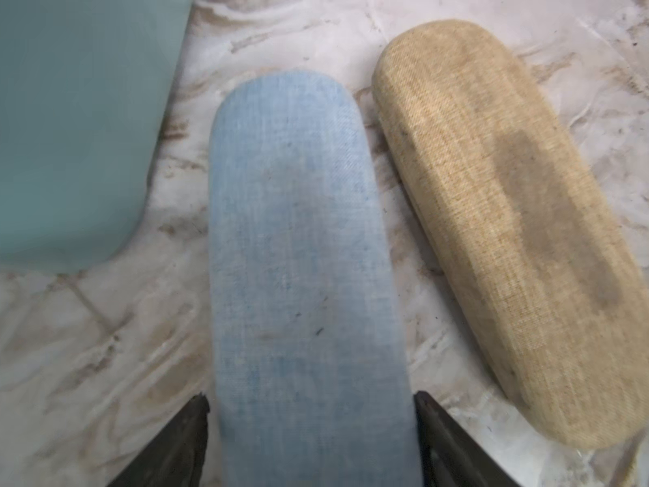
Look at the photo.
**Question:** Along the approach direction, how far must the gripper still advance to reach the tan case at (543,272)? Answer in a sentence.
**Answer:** Looking down the gripper's axis, the fingertips are behind the tan case at (543,272) by 13 mm.

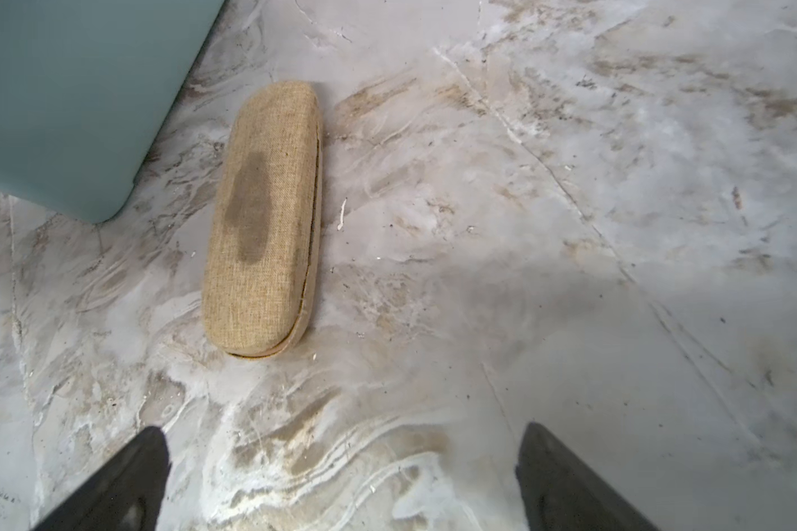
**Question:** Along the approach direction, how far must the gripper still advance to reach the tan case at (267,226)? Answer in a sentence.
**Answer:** Looking down the gripper's axis, the fingertips are behind the tan case at (267,226) by 119 mm.

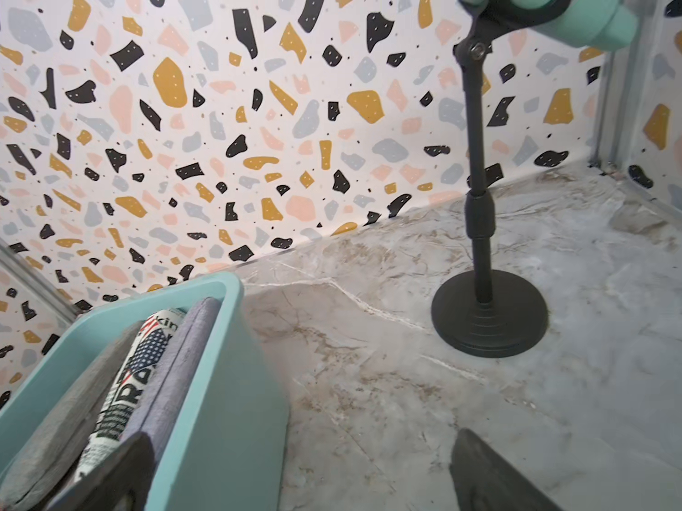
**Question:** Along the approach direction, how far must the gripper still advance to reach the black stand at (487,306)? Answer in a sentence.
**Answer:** Looking down the gripper's axis, the fingertips are behind the black stand at (487,306) by 224 mm.

